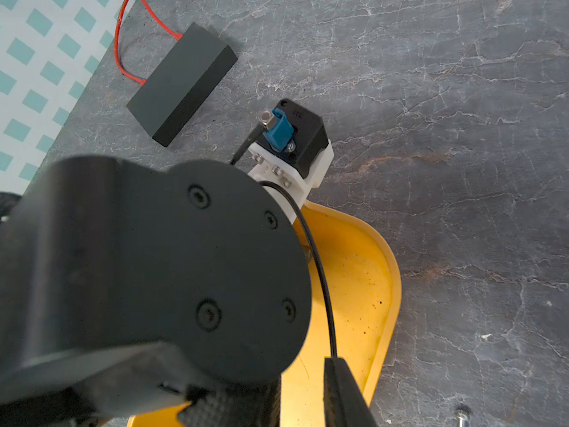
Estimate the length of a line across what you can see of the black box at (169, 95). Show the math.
Actual size ≈ 15.8 cm
Edges: (143, 128), (217, 37)
Size in the image = sqrt((217 - 143)^2 + (128 - 37)^2) = 117 px
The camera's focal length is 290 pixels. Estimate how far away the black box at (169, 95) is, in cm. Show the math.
Distance from the camera = focal length * actual size / size in the image = 290 * 15.8 / 117 = 39.2 cm
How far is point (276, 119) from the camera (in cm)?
15.3
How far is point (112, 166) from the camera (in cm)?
6.6
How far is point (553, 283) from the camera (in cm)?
20.8
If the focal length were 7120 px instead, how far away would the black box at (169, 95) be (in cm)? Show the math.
Distance from the camera = focal length * actual size / size in the image = 7120 * 15.8 / 117 = 961.5 cm
